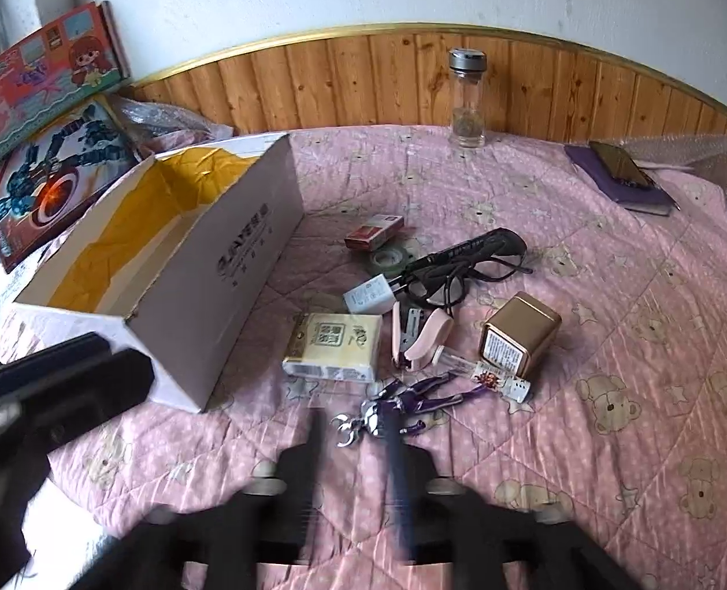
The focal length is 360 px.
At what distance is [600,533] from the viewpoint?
16.6cm

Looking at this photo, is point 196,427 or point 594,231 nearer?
point 196,427

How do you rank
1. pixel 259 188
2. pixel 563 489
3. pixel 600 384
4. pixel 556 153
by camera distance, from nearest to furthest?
1. pixel 563 489
2. pixel 600 384
3. pixel 259 188
4. pixel 556 153

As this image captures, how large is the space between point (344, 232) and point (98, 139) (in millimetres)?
742

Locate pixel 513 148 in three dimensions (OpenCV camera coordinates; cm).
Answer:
(27.2, -27.0, 56.9)

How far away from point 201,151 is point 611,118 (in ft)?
2.48

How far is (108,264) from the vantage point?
0.38 meters

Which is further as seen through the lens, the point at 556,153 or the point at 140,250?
the point at 556,153

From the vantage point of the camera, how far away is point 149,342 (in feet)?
0.68

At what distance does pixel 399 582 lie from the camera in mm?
167

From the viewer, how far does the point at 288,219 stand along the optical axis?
41.9cm

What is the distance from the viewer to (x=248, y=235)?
332mm

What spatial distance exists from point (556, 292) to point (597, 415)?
139 millimetres

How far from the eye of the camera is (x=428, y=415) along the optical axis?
25.4 centimetres

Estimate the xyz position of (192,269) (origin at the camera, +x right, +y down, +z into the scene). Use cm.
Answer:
(-13.3, -2.2, 25.4)

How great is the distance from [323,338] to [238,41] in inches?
29.47

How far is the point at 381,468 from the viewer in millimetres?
227

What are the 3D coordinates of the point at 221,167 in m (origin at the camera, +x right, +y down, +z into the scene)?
(-0.192, -0.179, 0.439)

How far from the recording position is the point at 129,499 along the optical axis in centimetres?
21.1

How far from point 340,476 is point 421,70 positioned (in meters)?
0.71

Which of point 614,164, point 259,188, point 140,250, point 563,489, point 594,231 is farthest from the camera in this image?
point 614,164

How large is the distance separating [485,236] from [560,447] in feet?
0.79

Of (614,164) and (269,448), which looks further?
(614,164)
